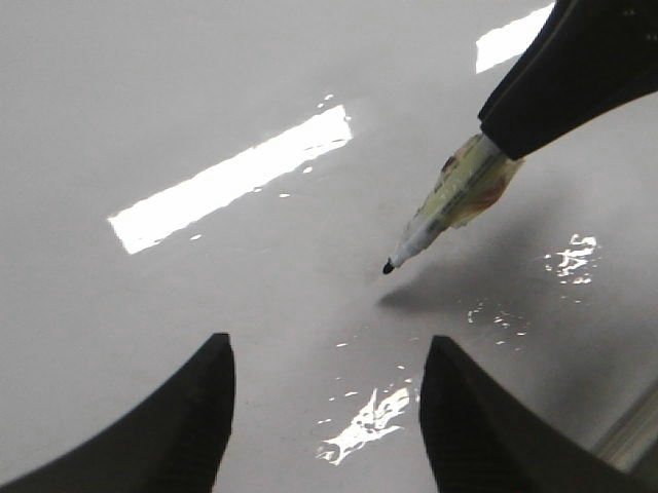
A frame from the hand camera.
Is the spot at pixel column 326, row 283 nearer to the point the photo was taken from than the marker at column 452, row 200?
No

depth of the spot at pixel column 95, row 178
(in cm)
The spot at pixel column 95, row 178 sits about 26.3 cm away.

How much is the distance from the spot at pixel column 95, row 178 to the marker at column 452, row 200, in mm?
About 180 mm, straight-line.

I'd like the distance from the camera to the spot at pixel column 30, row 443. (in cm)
The depth is 21.2 cm.

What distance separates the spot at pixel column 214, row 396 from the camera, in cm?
I'd estimate 9.5 cm.

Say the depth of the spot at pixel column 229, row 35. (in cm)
It's 32.0 cm away.

